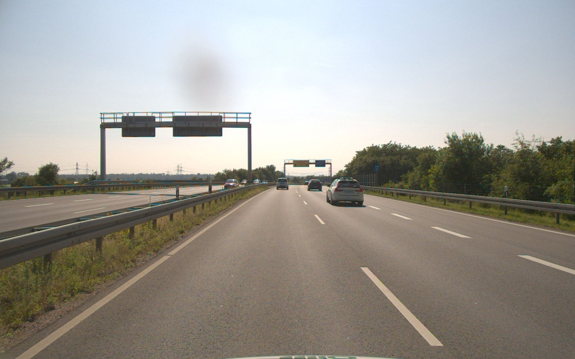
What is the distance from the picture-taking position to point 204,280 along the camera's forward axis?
7.23 m

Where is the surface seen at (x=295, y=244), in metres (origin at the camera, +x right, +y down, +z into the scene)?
(0.07, 1.52, 11.43)

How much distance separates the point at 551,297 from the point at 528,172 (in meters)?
18.6

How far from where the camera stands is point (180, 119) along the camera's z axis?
51581 mm

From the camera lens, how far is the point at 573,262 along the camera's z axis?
9409 millimetres

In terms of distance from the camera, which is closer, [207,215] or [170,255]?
[170,255]

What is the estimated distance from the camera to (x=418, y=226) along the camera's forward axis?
630 inches

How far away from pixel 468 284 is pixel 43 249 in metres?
5.92

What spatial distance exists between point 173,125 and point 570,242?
1707 inches

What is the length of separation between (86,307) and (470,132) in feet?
102

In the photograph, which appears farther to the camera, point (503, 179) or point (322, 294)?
point (503, 179)

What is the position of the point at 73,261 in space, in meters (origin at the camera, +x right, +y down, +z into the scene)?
(-3.38, 1.25, 7.46)

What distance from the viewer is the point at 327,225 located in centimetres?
1605

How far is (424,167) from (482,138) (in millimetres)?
10972

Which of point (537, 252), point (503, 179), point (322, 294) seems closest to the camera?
point (322, 294)

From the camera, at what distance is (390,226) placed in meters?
16.2

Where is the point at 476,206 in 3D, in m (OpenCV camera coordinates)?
(10.57, 1.62, 27.75)

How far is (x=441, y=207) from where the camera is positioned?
28.5 meters

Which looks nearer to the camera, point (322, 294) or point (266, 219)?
point (322, 294)

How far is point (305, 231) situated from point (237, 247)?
3.72 metres

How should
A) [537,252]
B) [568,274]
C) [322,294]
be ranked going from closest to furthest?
[322,294] < [568,274] < [537,252]

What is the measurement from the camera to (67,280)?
635 cm

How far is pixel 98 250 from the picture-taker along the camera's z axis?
28.8 ft
